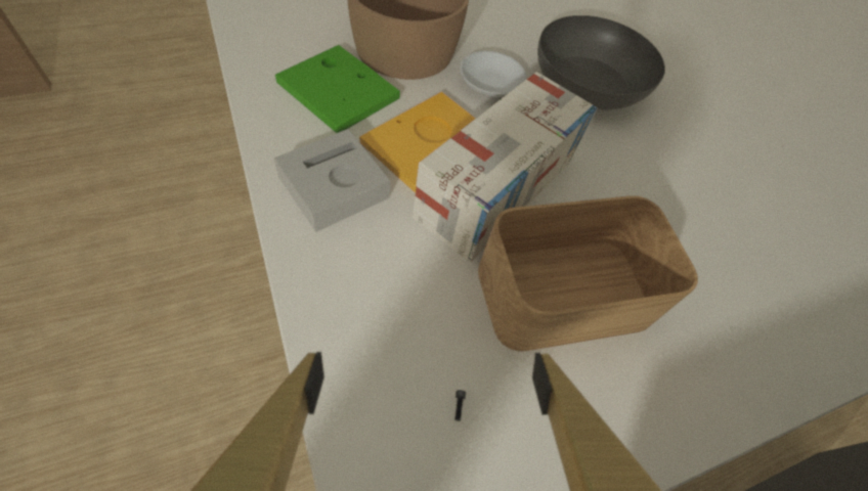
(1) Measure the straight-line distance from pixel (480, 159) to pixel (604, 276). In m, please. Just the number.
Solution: 0.185
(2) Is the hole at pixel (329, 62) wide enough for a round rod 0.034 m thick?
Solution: No
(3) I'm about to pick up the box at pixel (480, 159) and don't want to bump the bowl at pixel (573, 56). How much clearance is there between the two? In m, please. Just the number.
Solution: 0.069
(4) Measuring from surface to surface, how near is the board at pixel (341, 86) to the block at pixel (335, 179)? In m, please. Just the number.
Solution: 0.026
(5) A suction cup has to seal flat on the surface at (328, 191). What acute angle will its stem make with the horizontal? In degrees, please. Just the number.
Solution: 90
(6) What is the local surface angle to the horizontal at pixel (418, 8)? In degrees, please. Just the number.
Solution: 80
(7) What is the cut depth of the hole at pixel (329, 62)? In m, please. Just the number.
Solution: 0.008
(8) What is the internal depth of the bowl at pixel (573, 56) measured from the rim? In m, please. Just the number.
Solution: 0.048
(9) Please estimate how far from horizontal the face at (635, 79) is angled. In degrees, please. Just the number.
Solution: 42
